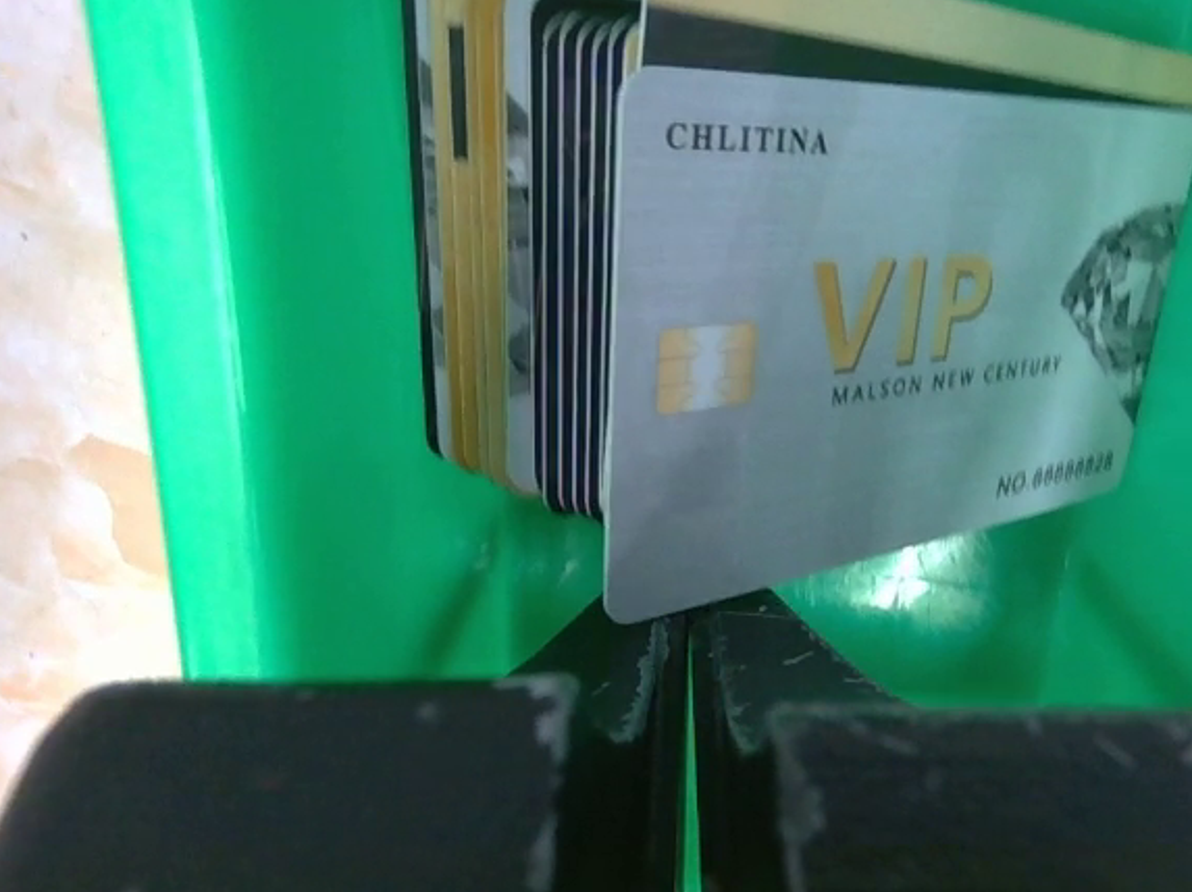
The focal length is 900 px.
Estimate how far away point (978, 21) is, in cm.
9.3
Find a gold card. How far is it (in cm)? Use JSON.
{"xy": [918, 17], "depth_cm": 8.9}
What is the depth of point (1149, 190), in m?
0.115
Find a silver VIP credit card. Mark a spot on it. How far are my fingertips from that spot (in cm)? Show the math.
Where the fingertips would meet: at (691, 528), depth: about 14.9 cm
Silver VIP credit card: at (876, 350), depth: about 10.0 cm
Forward = object depth - fingertip depth = 10.0 - 14.9 = -4.9 cm
Right of the fingertips: about 2.1 cm
Down from the fingertips: about -2.6 cm
Straight-line distance = sqrt(forward^2 + right^2 + down^2) = sqrt((-4.9)^2 + 2.1^2 + (-2.6)^2) = 5.9 cm
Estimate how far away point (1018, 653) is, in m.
0.156
